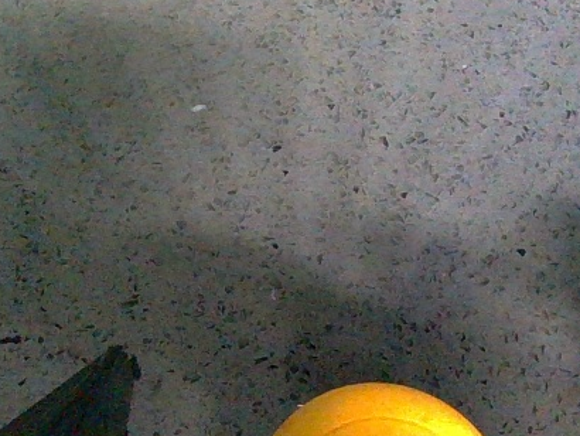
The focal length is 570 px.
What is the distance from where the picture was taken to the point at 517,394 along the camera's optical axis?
15.0 centimetres

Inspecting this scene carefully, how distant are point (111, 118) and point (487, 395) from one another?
5.80 inches

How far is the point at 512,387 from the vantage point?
0.494 ft

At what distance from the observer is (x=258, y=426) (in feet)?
0.488

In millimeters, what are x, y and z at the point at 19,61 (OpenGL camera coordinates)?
(-97, 56, -207)

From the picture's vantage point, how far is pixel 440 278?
163mm

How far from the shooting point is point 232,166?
0.183 metres

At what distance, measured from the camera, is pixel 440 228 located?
0.559 ft

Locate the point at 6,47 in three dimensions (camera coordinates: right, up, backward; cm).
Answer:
(-10.3, 6.2, -21.1)

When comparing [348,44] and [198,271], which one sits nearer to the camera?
[198,271]

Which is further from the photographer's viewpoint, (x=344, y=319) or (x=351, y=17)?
(x=351, y=17)

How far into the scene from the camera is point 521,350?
0.154 m

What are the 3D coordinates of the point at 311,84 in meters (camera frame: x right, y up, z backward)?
(0.008, 0.046, -0.197)

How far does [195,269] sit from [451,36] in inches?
4.86

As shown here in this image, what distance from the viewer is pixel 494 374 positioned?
15.2cm

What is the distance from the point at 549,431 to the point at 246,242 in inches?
3.92

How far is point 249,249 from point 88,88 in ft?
0.280

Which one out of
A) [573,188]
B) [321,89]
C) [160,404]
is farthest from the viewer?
[321,89]

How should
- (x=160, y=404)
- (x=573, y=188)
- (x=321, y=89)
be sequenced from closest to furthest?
(x=160, y=404) → (x=573, y=188) → (x=321, y=89)

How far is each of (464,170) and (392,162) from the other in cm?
2.3

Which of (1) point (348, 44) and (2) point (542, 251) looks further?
(1) point (348, 44)

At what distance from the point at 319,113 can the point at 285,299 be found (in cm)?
6.6

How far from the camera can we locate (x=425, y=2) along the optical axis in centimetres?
21.2
